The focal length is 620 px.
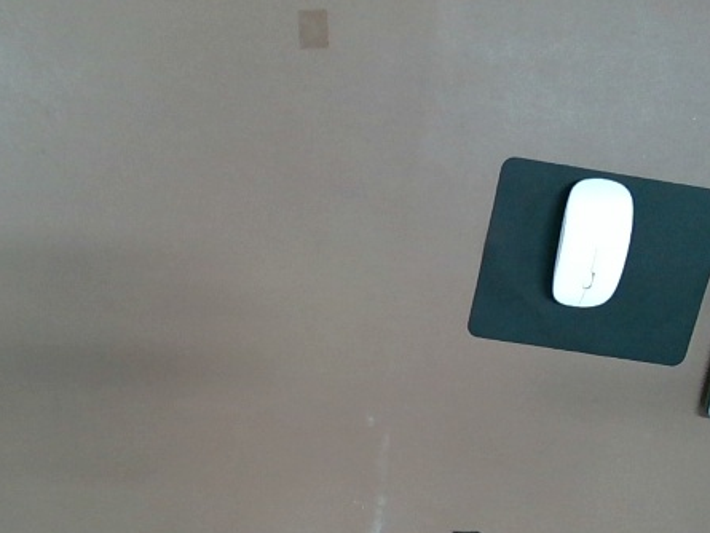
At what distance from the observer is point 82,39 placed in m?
0.512

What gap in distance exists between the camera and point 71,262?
54.2 cm

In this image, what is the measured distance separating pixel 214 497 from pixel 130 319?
19.5 centimetres

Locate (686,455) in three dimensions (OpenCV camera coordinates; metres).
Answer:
(0.324, 0.186, 0.614)

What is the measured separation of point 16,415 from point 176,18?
39.3 centimetres

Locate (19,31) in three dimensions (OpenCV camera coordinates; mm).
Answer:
(-279, -196, 508)

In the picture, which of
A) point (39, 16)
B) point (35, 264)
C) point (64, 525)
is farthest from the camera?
point (64, 525)

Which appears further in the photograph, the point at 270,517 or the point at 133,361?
the point at 270,517

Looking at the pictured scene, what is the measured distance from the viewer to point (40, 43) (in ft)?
1.676

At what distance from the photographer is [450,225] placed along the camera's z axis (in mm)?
560

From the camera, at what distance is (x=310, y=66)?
1.736 feet

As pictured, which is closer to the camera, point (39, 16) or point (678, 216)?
point (39, 16)

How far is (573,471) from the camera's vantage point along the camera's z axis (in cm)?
60.9

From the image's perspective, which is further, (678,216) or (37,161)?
(678,216)

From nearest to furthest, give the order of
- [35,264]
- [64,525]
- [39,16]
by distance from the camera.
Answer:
1. [39,16]
2. [35,264]
3. [64,525]

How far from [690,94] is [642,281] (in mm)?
163

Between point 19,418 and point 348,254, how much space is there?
1.159 feet

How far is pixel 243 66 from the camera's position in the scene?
1.723ft

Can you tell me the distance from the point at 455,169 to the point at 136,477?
1.378 ft

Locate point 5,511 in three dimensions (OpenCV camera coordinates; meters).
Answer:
(-0.351, 0.246, 0.578)

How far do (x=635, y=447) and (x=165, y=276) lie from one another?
18.86 inches

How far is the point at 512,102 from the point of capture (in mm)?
546

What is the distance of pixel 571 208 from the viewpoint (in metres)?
0.542
